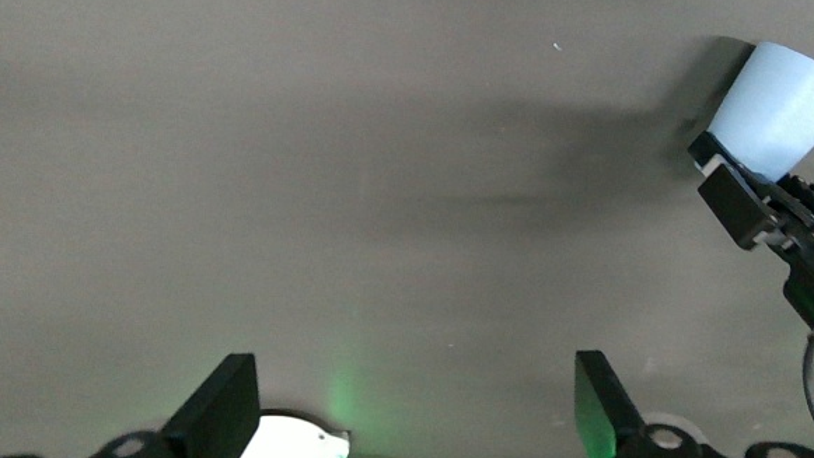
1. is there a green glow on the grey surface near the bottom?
yes
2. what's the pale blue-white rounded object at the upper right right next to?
a black mechanical assembly
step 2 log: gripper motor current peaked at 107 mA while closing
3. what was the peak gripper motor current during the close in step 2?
107 mA
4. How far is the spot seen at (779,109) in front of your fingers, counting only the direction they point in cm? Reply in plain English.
In the gripper's forward direction, the gap from the tips to the spot seen at (779,109) measures 23.2 centimeters.
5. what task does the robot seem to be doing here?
unclear, maybe handling the pale object at right
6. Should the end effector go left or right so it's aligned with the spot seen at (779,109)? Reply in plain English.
Relative to my fingers, the spot seen at (779,109) is on my right.
